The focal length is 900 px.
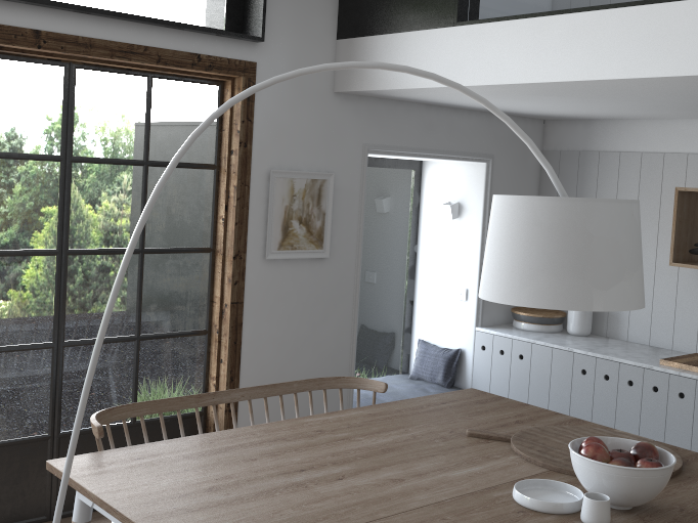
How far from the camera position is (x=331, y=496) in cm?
273

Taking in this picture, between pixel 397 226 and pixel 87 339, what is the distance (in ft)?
8.35

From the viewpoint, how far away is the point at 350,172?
16.7ft

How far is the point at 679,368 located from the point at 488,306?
140 centimetres

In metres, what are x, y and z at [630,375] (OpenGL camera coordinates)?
(1.58, -0.63, -5.11)

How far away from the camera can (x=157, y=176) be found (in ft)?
14.6

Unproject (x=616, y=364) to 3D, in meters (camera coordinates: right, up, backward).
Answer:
(1.52, -0.58, -5.18)

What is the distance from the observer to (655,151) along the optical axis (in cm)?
559

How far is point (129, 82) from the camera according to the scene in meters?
4.30

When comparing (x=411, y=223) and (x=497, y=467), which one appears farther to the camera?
(x=411, y=223)

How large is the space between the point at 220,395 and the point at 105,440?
1.09 metres

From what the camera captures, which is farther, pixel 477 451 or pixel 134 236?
pixel 477 451

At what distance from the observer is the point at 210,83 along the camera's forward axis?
181 inches

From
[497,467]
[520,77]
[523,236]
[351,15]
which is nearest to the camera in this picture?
[523,236]

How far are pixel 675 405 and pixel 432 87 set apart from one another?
218cm

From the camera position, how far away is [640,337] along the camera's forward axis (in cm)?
569

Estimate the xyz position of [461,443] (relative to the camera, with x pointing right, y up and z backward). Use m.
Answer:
(0.41, -0.66, -3.35)

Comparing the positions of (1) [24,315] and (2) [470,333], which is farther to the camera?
(2) [470,333]

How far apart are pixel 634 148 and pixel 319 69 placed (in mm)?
3752

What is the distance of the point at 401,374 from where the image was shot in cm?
640

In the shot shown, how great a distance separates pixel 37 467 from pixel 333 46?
2.61 meters

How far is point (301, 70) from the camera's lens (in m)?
2.46

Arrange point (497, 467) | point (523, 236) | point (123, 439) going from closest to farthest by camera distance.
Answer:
point (523, 236)
point (497, 467)
point (123, 439)
